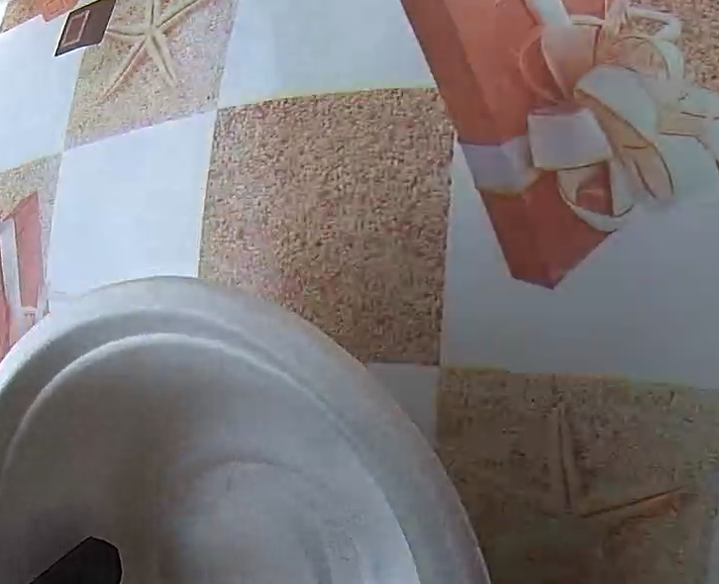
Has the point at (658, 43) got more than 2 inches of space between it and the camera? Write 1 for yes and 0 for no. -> 1
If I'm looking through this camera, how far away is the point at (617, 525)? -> 4.1 inches.
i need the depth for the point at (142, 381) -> 5.0 inches.
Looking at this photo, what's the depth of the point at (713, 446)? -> 3.9 inches.
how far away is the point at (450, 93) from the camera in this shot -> 5.0 inches.
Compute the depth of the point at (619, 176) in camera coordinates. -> 4.5 inches.
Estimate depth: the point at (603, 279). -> 4.4 inches.
